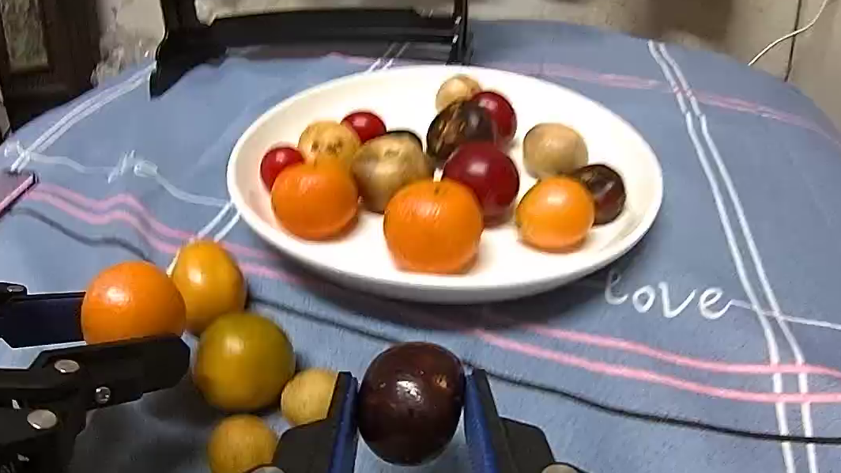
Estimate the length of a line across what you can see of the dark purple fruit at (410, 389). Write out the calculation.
Real span: about 3.0 cm
Edge pixels: (410, 342), (410, 464)
Span in the image = 464 - 342 = 122 px
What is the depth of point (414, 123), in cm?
35.3
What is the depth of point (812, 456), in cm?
13.8
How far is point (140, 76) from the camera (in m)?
0.50
